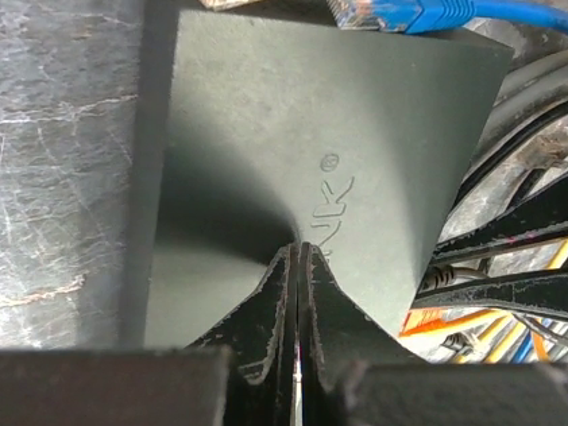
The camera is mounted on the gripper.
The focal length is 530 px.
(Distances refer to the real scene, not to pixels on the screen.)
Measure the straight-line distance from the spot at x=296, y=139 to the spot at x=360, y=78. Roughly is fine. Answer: Approximately 2cm.
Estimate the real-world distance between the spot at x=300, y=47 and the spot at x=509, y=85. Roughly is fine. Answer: Approximately 12cm.
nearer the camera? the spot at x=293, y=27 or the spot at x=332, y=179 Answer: The spot at x=293, y=27.
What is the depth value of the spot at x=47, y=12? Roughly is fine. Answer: Approximately 12cm.
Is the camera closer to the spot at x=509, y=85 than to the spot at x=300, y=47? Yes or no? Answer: No.
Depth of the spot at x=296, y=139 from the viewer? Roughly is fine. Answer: Approximately 13cm.
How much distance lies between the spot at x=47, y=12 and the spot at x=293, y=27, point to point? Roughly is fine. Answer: Approximately 5cm.
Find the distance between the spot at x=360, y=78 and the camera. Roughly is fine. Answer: Approximately 13cm.
